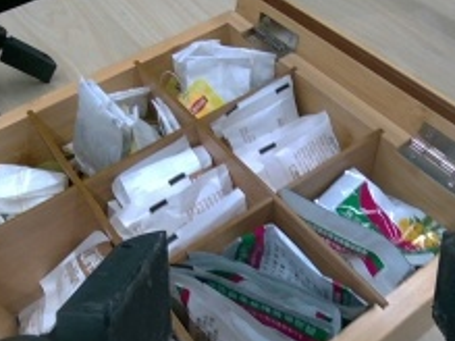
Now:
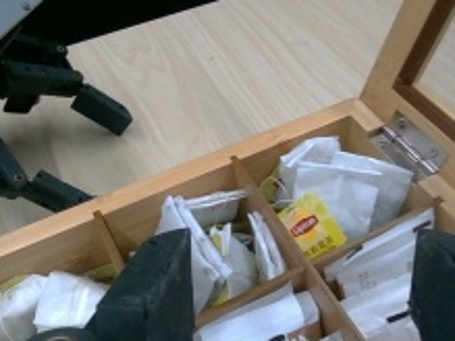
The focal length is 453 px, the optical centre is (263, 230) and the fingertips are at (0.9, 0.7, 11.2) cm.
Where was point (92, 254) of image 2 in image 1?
[32, 152]
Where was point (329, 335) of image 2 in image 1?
[217, 166]
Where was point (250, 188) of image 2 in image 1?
[153, 84]
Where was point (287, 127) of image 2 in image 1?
[178, 36]
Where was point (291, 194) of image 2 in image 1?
[185, 83]
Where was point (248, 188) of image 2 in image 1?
[151, 85]
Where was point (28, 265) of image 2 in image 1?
out of view
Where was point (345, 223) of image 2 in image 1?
[229, 99]
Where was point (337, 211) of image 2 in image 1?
[222, 92]
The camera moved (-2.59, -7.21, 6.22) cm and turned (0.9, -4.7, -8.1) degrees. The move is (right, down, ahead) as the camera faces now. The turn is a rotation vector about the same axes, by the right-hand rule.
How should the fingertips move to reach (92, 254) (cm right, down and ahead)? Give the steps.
In image 1: (32, 152)
Lens distortion: small
With the camera's turn undone = (32, 152) rotated by (-0.9, 4.7, 8.1) degrees = (90, 134)
Disparity in y = 134 - 254 = -120 px
Pixels from centre = 134 - 230 = -96 px
Depth = (focal length * move down - pixels from centre * move ahead) / disparity = (453 * (-7.21) - (-96) * 6.22) / (-120) = (-3266.13 - (-597.12)) / (-120) = -2669.01 / (-120) = 22.2 cm
Right of the camera = (x - centre x) * depth / focal length = (92 - 263) * 22.2 / 453 = -8.4 cm
Down from the camera = (y - centre y) * depth / focal length = (254 - 230) * 22.2 / 453 = 1.2 cm
Offset = (right, down, depth) - fingertips = (-8.4, 1.2, 22.2) - (0.9, 0.7, 11.2) = (-9.3, 0.5, 11.0) cm
Between the fingers? no
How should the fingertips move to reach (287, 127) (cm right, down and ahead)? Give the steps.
In image 1: (178, 36)
Lens distortion: small
With the camera's turn undone = (178, 36) rotated by (-0.9, 4.7, 8.1) degrees = (243, 39)
Disparity in y = 39 - 127 = -88 px
Pixels from centre = 39 - 230 = -191 px
Depth = (focal length * move down - pixels from centre * move ahead) / disparity = (453 * (-7.21) - (-191) * 6.22) / (-88) = (-3266.13 - (-1188.02)) / (-88) = -2078.11 / (-88) = 23.6 cm
Right of the camera = (x - centre x) * depth / focal length = (287 - 263) * 23.6 / 453 = 1.3 cm
Down from the camera = (y - centre y) * depth / focal length = (127 - 230) * 23.6 / 453 = -5.4 cm
Offset = (right, down, depth) - fingertips = (1.3, -5.4, 23.6) - (0.9, 0.7, 11.2) = (0.4, -6.1, 12.4) cm
Between the fingers? no
